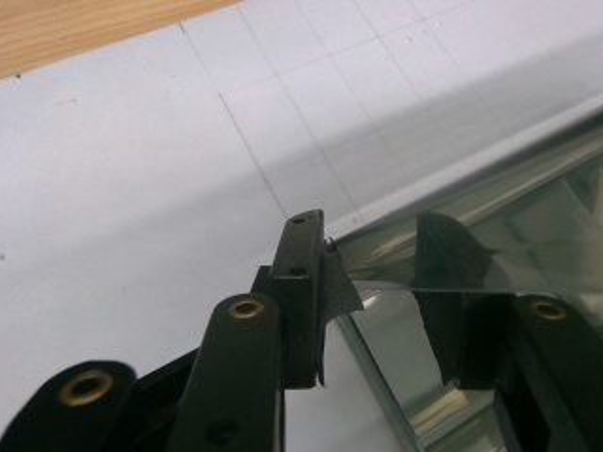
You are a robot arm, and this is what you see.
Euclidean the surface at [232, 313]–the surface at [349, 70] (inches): 7
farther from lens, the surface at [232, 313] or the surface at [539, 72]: surface at [539, 72]
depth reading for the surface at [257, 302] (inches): 3
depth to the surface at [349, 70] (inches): 8
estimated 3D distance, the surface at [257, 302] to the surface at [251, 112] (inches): 6
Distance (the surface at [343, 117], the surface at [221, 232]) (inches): 3
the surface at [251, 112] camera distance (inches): 8
